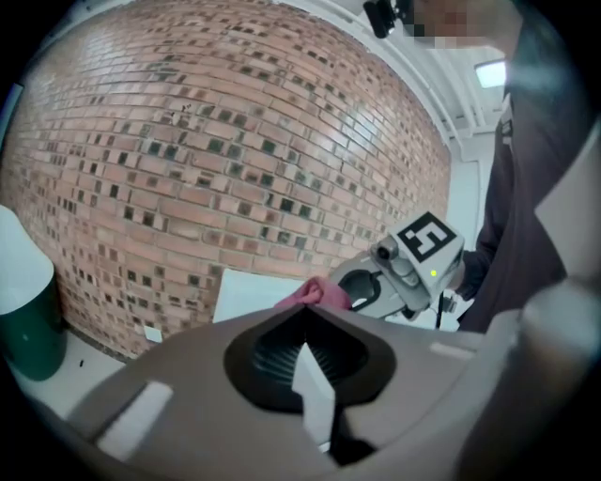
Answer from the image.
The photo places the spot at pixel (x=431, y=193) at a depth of 97.9 cm.
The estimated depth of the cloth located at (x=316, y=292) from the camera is 13.9 cm.
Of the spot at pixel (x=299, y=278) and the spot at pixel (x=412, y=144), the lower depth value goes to the spot at pixel (x=299, y=278).
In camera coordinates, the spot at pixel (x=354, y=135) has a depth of 57.2 cm.
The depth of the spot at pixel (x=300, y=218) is 55.5 cm.
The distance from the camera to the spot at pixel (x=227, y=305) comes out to 35.2 cm.
